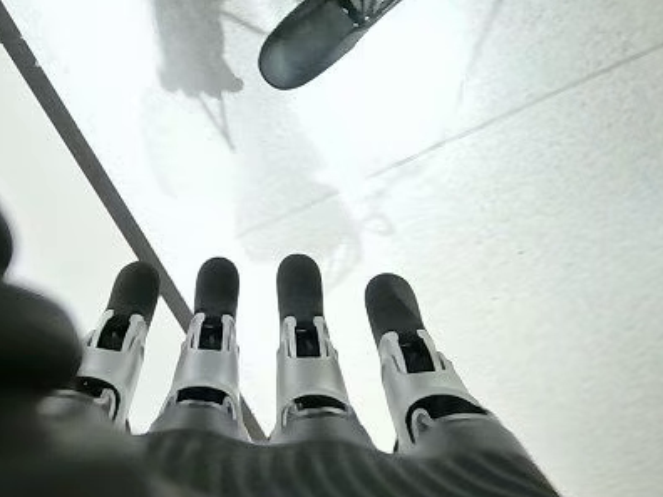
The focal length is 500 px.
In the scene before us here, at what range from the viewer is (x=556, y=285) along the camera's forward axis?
66.4 cm

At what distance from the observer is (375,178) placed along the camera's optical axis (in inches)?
23.48

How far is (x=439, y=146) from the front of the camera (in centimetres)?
59.2

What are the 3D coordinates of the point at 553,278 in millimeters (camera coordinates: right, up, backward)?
(253, -38, -661)

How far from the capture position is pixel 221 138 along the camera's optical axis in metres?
0.563

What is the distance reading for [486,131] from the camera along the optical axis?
59.2cm

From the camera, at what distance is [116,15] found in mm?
514

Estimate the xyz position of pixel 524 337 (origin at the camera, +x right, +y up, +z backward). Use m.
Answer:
(0.234, -0.113, -0.687)

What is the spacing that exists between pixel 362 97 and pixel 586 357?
0.431 meters

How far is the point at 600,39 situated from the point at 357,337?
1.313 feet

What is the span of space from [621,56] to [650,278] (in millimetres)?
256

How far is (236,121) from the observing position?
55.9 centimetres

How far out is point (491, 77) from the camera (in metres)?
0.574

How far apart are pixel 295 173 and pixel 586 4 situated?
0.316 metres

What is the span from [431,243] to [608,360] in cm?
27.8

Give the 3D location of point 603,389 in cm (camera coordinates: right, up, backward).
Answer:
(33.8, -18.2, -72.0)

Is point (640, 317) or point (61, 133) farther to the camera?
point (640, 317)

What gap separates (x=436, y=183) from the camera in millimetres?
606

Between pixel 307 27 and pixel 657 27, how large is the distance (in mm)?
336
